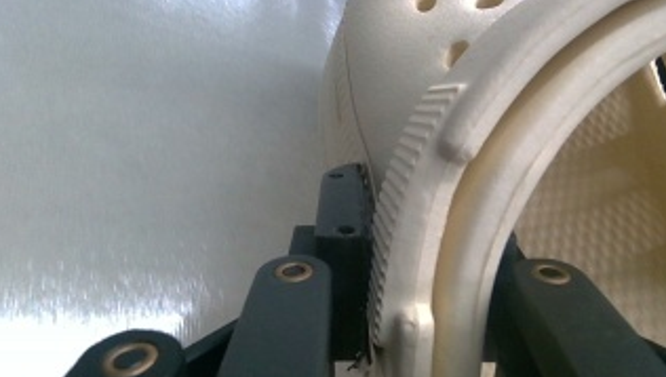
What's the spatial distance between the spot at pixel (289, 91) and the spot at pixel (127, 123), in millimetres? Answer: 66 mm
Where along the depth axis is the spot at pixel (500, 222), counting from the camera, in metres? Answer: 0.070 m
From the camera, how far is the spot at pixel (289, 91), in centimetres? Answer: 19.2 cm
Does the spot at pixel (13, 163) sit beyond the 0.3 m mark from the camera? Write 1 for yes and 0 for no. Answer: 0
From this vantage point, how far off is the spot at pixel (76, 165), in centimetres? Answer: 13.6 cm
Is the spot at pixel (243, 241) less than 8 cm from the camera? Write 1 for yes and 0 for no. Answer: 0
